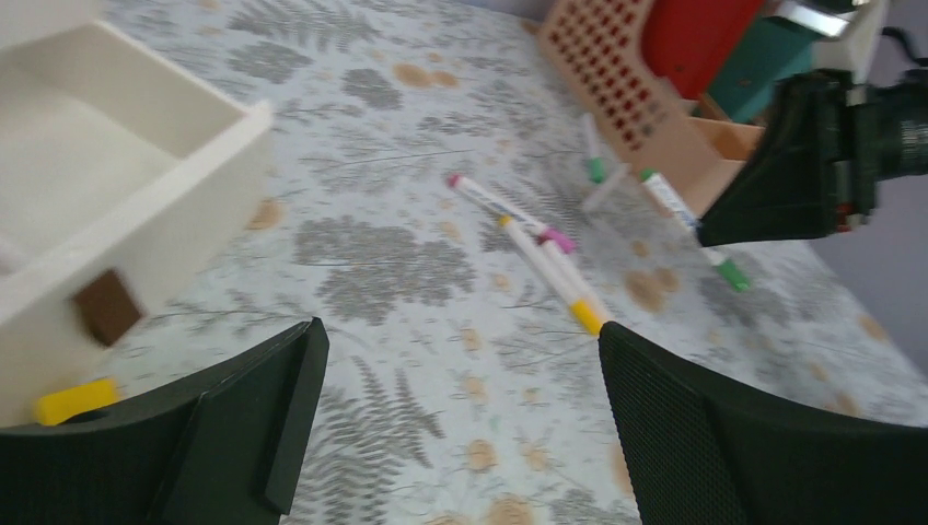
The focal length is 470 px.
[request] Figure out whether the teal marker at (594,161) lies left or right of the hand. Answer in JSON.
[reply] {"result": "right"}
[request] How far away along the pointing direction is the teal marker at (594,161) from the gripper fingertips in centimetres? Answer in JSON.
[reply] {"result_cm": 35.8}
